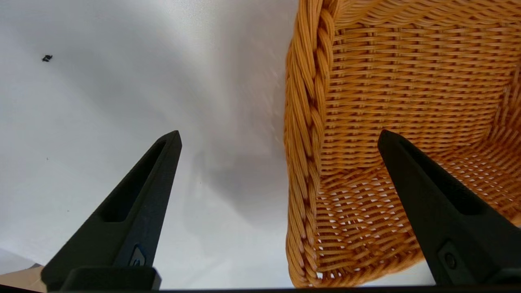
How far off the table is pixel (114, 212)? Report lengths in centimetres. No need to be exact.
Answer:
11
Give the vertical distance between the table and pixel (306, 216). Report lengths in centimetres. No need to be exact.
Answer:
9
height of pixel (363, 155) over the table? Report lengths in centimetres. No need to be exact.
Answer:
2
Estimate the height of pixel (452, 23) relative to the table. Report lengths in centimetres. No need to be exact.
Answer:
2
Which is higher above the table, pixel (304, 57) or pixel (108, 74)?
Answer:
pixel (304, 57)
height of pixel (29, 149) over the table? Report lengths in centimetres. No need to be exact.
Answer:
0
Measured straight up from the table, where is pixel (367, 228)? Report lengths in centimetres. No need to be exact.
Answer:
7
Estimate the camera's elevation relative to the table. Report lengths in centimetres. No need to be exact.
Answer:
18
